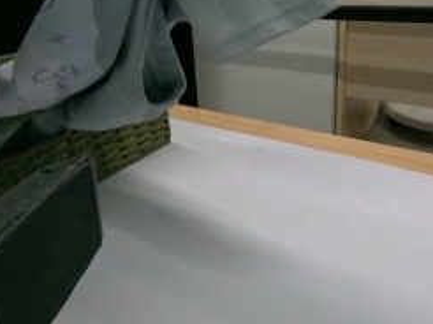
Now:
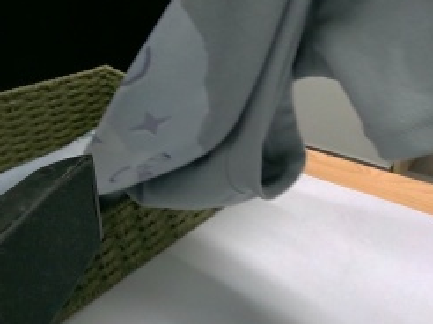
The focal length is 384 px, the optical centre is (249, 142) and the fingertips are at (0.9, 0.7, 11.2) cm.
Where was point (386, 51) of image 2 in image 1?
out of view
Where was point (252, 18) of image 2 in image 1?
out of view
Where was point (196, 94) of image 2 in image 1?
[88, 22]
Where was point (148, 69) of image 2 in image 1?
[54, 3]
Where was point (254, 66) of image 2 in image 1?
[125, 6]
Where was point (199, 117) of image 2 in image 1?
[93, 39]
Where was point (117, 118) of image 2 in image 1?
[35, 33]
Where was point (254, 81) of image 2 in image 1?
[127, 17]
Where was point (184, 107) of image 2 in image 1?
[80, 30]
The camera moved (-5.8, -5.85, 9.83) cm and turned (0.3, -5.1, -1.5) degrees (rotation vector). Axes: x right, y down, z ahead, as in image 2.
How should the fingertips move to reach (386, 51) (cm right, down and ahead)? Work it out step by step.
In image 1: out of view, so can't triangulate
Depth by eye ~ 16.0 cm
Right of the camera = (x - centre x) * depth / focal length = (386 - 249) * 16.0 / 384 = 5.7 cm
Down from the camera = (y - centre y) * depth / focal length = (51 - 142) * 16.0 / 384 = -3.8 cm
Offset = (right, down, depth) - fingertips = (5.7, -3.8, 16.0) - (0.9, 0.7, 11.2) = (4.8, -4.5, 4.8) cm
Would the fingertips close on that exact spot? no
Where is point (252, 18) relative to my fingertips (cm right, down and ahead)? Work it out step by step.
In image 1: out of view, so can't triangulate
Depth by eye ~ 15.0 cm
Right of the camera = (x - centre x) * depth / focal length = (252 - 249) * 15.0 / 384 = 0.1 cm
Down from the camera = (y - centre y) * depth / focal length = (18 - 142) * 15.0 / 384 = -4.8 cm
Offset = (right, down, depth) - fingertips = (0.1, -4.8, 15.0) - (0.9, 0.7, 11.2) = (-0.8, -5.5, 3.8) cm
Would the fingertips close on that exact spot? no
